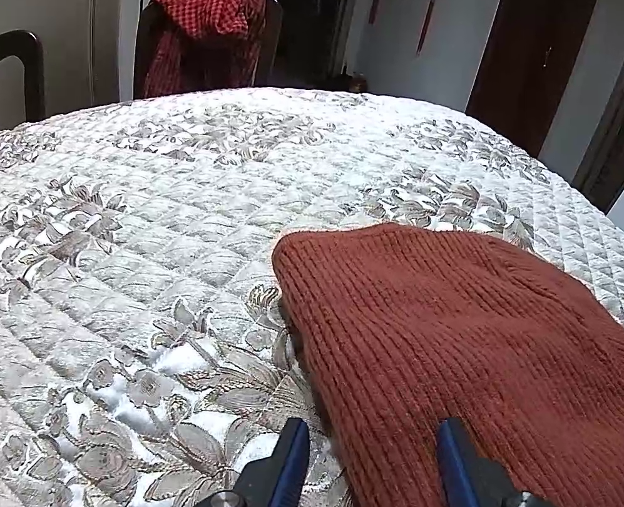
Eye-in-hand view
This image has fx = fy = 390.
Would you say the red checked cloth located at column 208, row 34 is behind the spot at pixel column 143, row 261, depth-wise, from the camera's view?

yes

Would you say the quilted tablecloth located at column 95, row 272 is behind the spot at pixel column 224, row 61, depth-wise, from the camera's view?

no

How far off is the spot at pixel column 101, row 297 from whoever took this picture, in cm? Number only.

19.8

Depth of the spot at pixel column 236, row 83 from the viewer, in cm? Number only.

94.5

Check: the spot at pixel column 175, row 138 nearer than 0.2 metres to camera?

no

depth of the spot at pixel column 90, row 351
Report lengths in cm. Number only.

16.8

